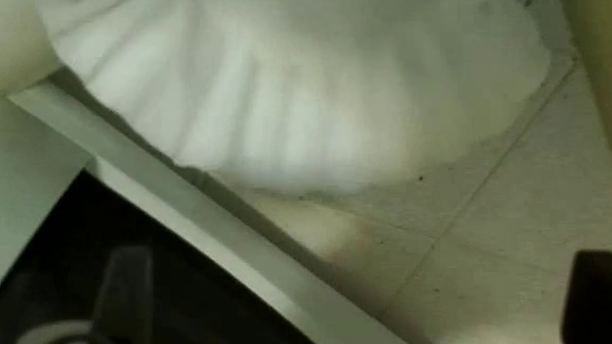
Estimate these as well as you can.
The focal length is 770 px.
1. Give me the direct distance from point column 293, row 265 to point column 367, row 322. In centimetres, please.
4.9
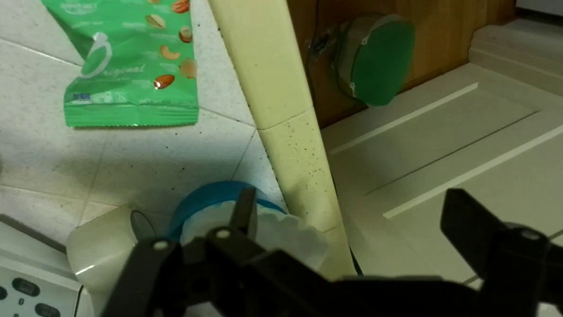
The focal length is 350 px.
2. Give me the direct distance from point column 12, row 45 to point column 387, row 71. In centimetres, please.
104.3
